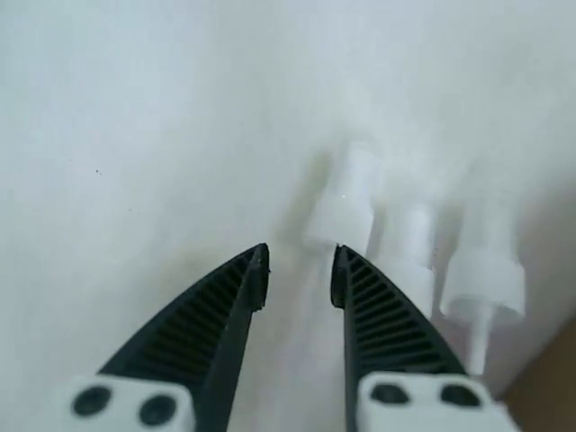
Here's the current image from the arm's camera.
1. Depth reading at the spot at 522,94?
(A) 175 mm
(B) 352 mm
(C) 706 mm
(A)
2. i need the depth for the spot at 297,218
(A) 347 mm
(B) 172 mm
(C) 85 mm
(B)
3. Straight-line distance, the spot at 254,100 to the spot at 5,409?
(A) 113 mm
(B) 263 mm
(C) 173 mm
(C)
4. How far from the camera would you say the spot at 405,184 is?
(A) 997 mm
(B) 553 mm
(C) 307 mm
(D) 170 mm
(D)
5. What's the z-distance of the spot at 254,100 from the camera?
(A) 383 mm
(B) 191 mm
(B)
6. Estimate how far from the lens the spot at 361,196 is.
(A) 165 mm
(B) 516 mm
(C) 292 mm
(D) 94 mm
(A)
